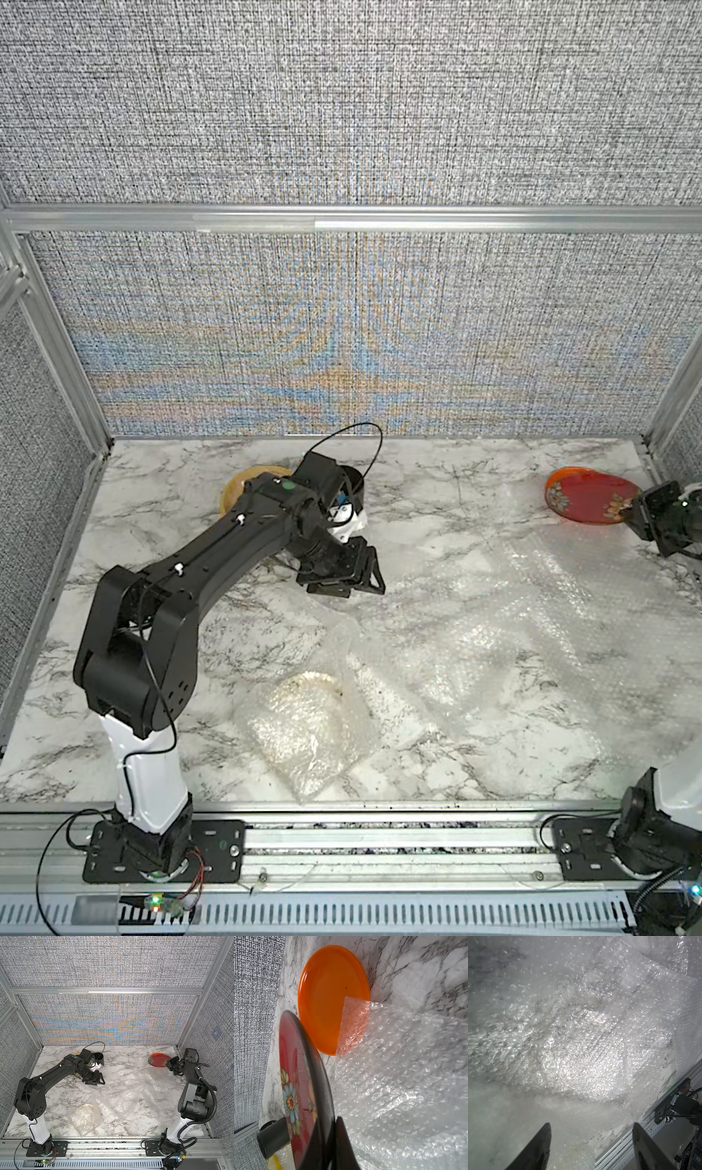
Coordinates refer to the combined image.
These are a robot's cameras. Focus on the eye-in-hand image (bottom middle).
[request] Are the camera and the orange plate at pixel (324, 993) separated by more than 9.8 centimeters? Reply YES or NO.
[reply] YES
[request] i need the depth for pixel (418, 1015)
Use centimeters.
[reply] 16.1 centimeters
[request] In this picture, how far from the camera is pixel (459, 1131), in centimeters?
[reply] 16.6 centimeters
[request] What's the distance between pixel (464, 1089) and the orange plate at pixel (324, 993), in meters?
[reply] 0.206 meters
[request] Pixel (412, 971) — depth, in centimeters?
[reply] 15.4 centimeters
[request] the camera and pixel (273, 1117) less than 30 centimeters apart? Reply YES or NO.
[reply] NO
